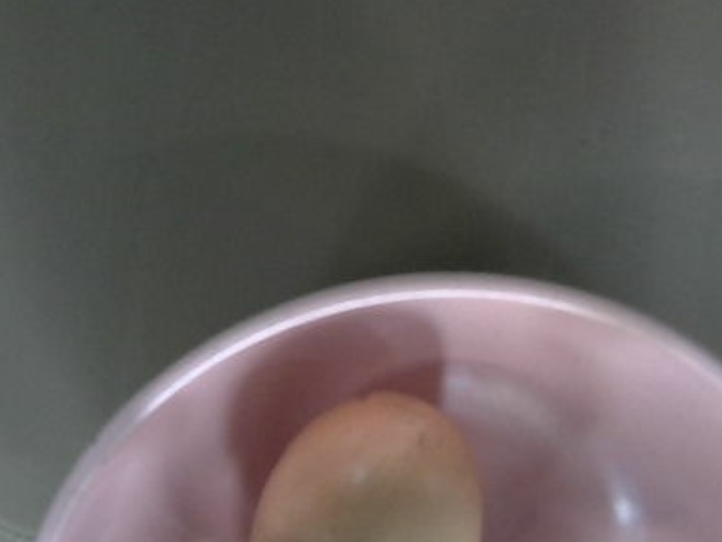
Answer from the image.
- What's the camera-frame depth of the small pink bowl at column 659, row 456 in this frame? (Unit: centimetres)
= 15.9
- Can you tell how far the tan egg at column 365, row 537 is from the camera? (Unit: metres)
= 0.152
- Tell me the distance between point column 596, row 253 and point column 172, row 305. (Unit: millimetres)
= 88
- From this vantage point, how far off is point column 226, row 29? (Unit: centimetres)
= 16.9
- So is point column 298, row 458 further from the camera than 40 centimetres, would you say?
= no
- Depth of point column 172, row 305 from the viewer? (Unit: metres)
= 0.178
